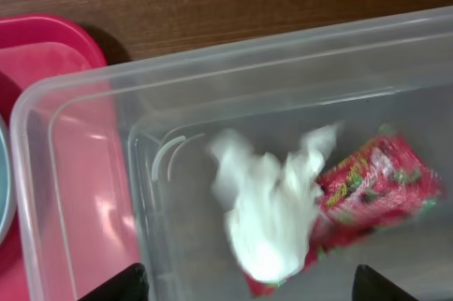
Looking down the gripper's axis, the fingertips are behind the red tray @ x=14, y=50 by 15.6 cm.
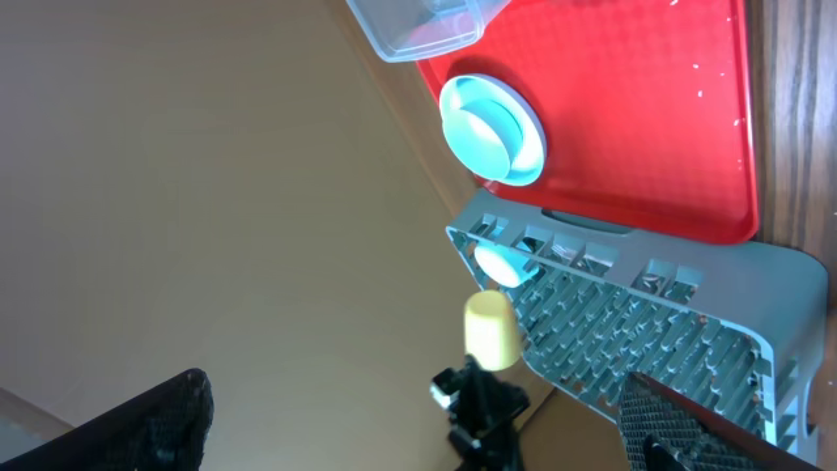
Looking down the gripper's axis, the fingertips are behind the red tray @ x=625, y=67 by 36.0 cm.
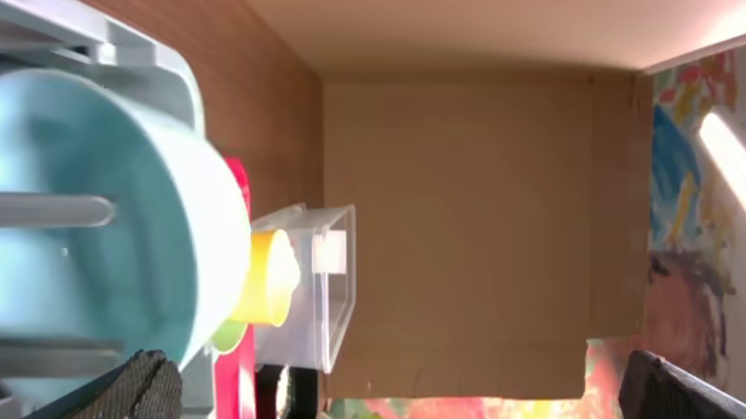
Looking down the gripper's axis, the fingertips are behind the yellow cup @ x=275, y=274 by 22.4 cm.
